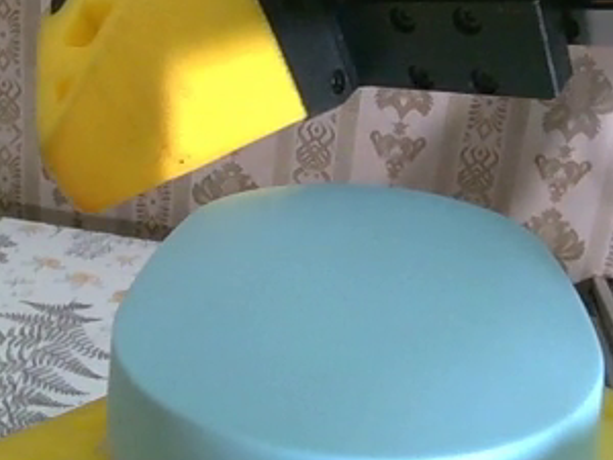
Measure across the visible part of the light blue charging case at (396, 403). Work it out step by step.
Actual span: about 3.4 cm
Edges: (109, 403), (599, 403)
Apparent span = 599 - 109 = 490 px
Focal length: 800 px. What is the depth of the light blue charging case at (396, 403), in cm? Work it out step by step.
Depth = focal length * actual span / apparent span = 800 * 3.4 / 490 = 5.6 cm
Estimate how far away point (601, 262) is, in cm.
69.9
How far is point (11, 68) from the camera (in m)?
0.699
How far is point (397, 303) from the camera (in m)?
0.063
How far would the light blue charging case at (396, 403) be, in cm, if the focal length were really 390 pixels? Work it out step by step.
Depth = focal length * actual span / apparent span = 390 * 3.4 / 490 = 2.7 cm
